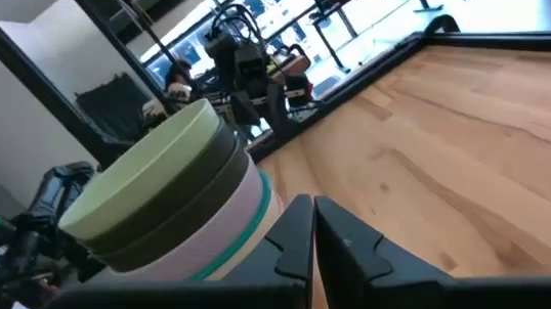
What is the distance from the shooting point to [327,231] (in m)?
0.09

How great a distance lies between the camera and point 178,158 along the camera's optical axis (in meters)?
0.22

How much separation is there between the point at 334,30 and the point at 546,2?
2.37m

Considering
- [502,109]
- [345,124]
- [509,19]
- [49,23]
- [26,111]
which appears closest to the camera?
[502,109]

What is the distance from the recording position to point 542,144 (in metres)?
0.31

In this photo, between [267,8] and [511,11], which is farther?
[267,8]

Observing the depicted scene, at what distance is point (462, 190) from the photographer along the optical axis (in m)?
0.33

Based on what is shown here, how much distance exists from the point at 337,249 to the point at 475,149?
0.35 m

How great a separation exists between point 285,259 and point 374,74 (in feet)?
2.42

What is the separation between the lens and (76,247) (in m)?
0.85

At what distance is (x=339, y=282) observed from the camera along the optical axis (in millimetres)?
78

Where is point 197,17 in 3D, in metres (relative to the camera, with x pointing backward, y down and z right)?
(-4.490, -1.829, -1.043)

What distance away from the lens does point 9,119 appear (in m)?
3.14

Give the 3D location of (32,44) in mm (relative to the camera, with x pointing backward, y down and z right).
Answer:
(-4090, -1320, -2912)

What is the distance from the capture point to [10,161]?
3.17 metres

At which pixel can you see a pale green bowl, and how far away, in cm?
(146,169), 21.4 cm

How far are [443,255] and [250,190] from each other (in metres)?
0.18

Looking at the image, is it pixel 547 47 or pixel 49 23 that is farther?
pixel 49 23
